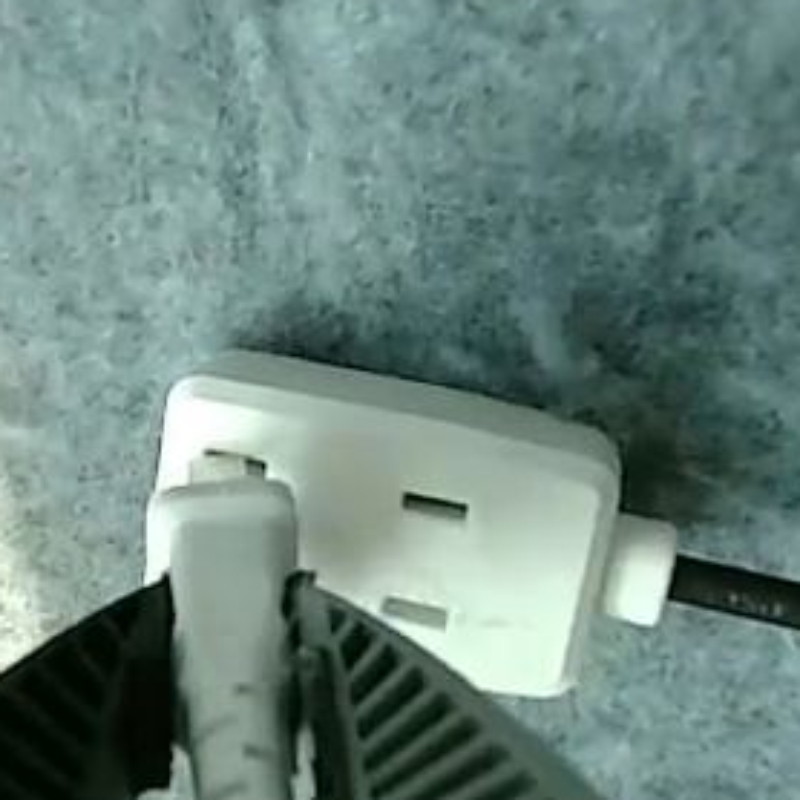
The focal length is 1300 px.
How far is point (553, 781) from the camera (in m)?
0.094
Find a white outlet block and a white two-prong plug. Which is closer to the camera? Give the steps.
White outlet block: at (464, 559), depth ≈ 15.1 cm
White two-prong plug: at (225, 671), depth ≈ 11.9 cm
Comparison: 11.9 < 15.1
Closer: white two-prong plug
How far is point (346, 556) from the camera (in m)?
0.153
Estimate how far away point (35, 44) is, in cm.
13.6
